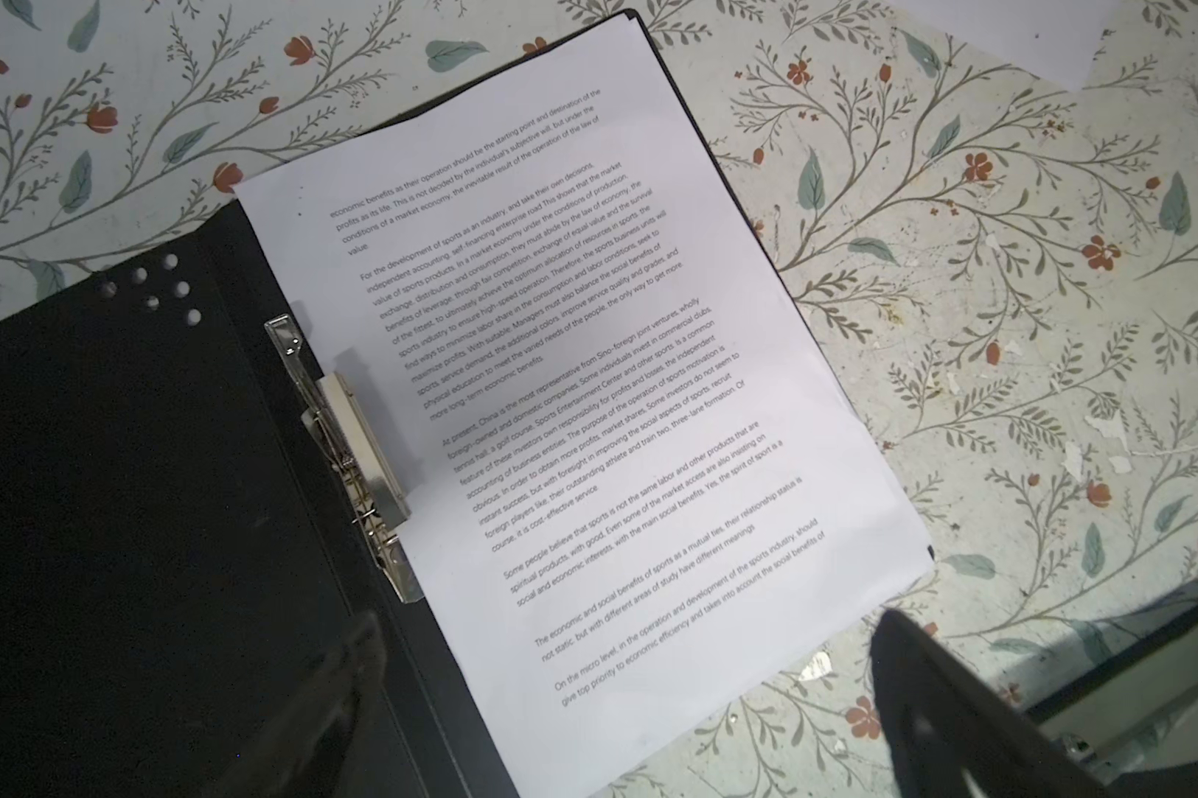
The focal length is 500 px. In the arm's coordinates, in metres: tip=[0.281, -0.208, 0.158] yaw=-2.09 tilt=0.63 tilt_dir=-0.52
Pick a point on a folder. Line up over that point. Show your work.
Folder: pixel (109, 488)
Going straight down, the gripper lands at: (618, 526)
Offset right in the picture ~ -0.240 m
Offset up in the picture ~ 0.017 m
Picture right, in the arm's axes = (cos(yaw), sin(yaw)) = (cos(-2.09), sin(-2.09)) = (-0.496, -0.868)
Picture up, in the arm's axes = (-sin(yaw), cos(yaw)) = (0.868, -0.496)
Move = offset right * picture right + offset up * picture up = -0.240 * (-0.496, -0.868) + 0.017 * (0.868, -0.496) = (0.134, 0.200) m
Target = tip + move = (0.281, -0.208) + (0.134, 0.200) = (0.415, -0.008) m
Length of the move = sqrt(0.134**2 + 0.200**2) = 0.241 m
Lined up before the move (within 0.02 m)? 0.241 >= 0.02, so no
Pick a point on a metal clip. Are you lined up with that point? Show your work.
Metal clip: pixel (354, 442)
Going straight down, the gripper lands at: (618, 526)
Offset right in the picture ~ -0.114 m
Offset up in the picture ~ 0.036 m
Picture right, in the arm's axes = (cos(yaw), sin(yaw)) = (cos(-2.09), sin(-2.09)) = (-0.496, -0.868)
Picture up, in the arm's axes = (-sin(yaw), cos(yaw)) = (0.868, -0.496)
Move = offset right * picture right + offset up * picture up = -0.114 * (-0.496, -0.868) + 0.036 * (0.868, -0.496) = (0.088, 0.081) m
Target = tip + move = (0.281, -0.208) + (0.088, 0.081) = (0.369, -0.127) m
Length of the move = sqrt(0.088**2 + 0.081**2) = 0.120 m
Lined up (within 0.02 m)? 0.120 >= 0.02, so no
